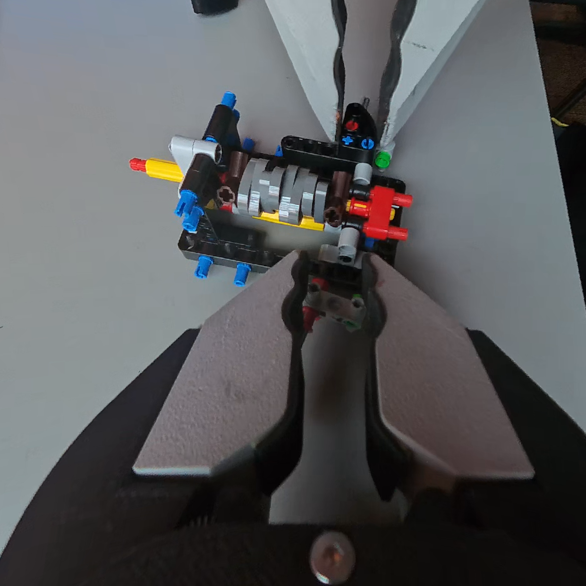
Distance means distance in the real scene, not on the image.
The Euclidean distance from the spot at pixel [194, 60] to the spot at pixel [157, 231] measures 10.0 cm.
The Euclidean distance from the spot at pixel [206, 437] to the spot at pixel [284, 236] measures 11.3 cm.
The Euclidean distance from the spot at pixel [148, 5] to the spot at pixel [450, 232] measures 20.5 cm.
Between the spot at pixel [194, 60] and the spot at pixel [450, 232], the greater distance from the camera belongs to the spot at pixel [194, 60].
From the lens, the spot at pixel [284, 236] is about 17.1 cm away.
The spot at pixel [157, 231] sits 17.6 cm from the camera.
Measured from the camera, the spot at pixel [89, 138] is 19.3 cm away.
Seen from the camera, the spot at pixel [206, 437] lies at a depth of 7.2 cm.
